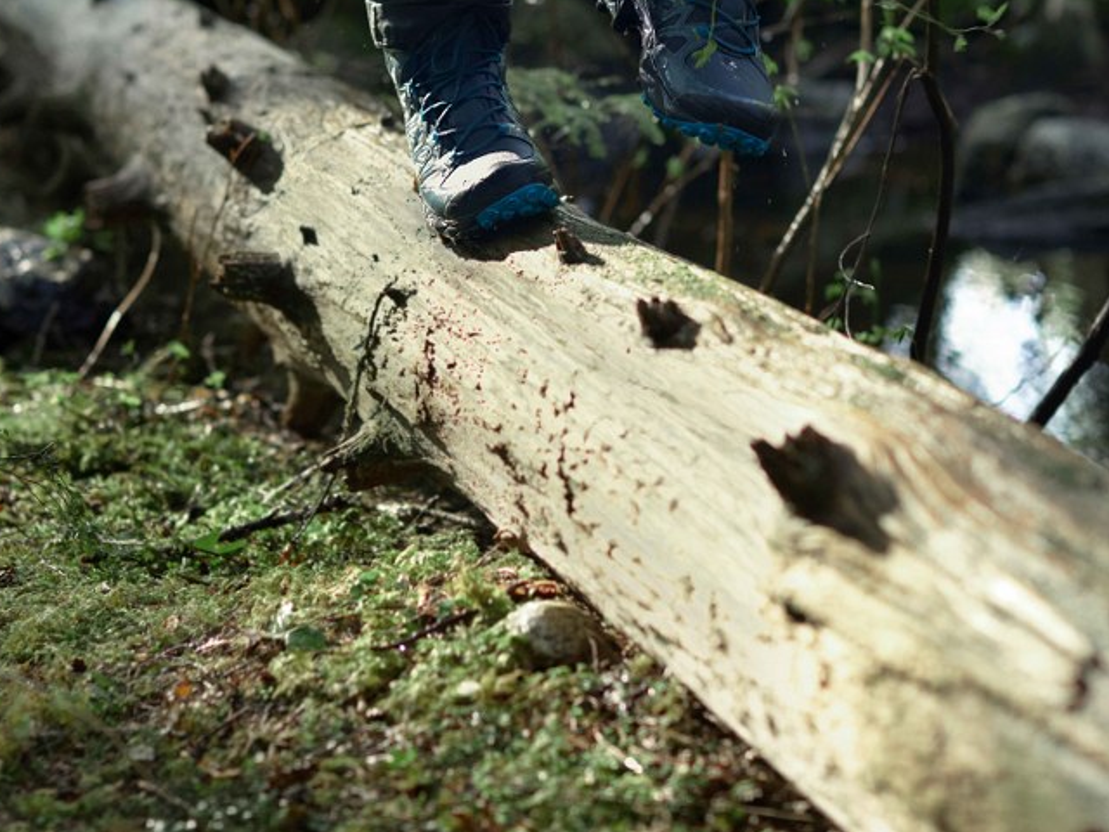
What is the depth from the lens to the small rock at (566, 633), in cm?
254.3
